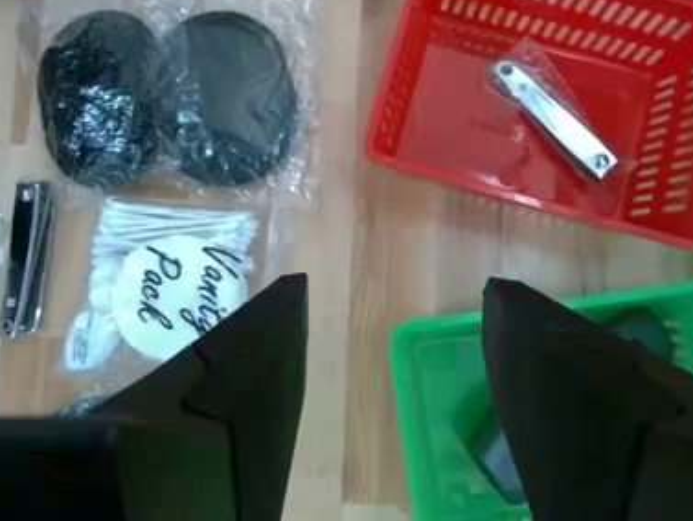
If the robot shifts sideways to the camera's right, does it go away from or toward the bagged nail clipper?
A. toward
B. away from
A
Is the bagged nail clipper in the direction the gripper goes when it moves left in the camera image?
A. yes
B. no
B
